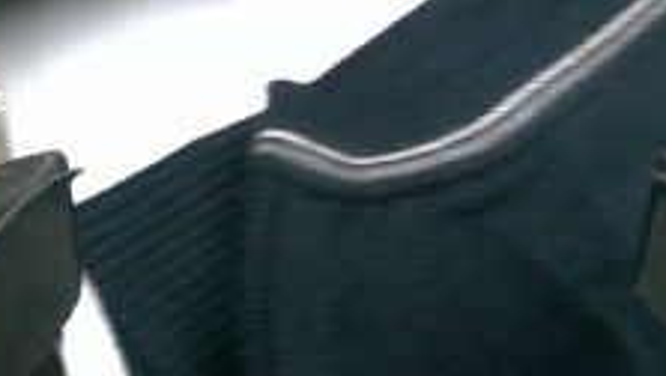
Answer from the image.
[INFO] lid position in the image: not in frame
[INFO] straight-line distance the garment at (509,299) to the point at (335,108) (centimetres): 5.9
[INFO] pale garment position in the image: not found
